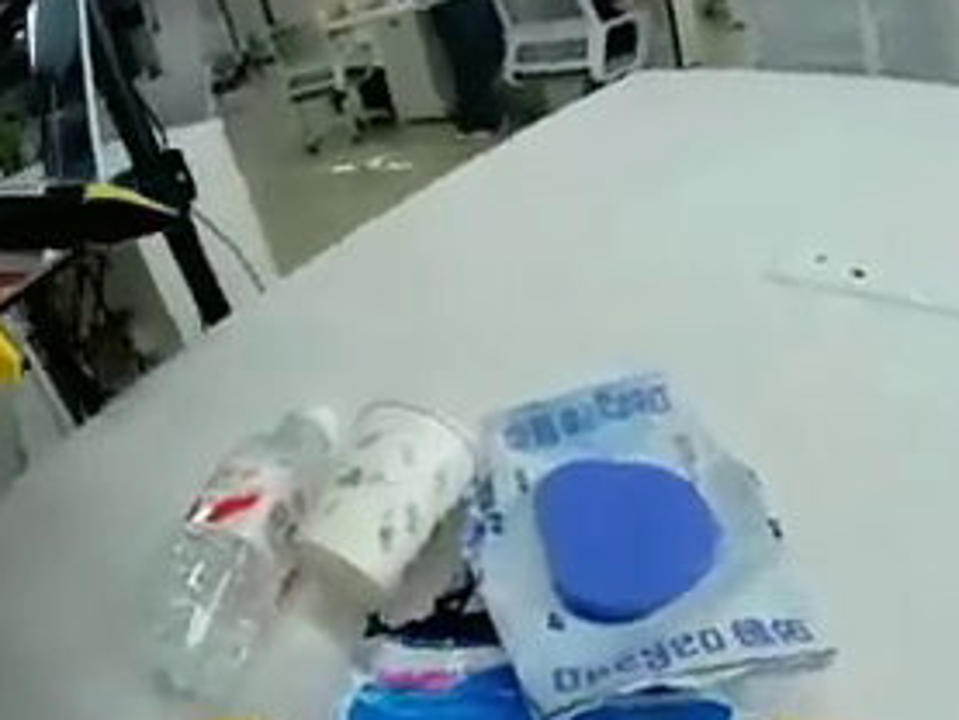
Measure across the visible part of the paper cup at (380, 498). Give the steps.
True span ≈ 5.3 cm
Edge pixels: (333, 475), (438, 528)
Span in the image = √((438 − 333)² + (528 − 475)²) = 118 px
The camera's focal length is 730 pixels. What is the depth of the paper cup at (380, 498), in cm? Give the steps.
Distance from the camera = focal length × true span / span in the image = 730 × 5.3 / 118 = 32.8 cm
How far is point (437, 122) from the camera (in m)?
4.213
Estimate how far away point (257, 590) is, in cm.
32.8
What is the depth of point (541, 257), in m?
0.594
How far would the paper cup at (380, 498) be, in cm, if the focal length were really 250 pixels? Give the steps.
Distance from the camera = focal length × true span / span in the image = 250 × 5.3 / 118 = 11.2 cm
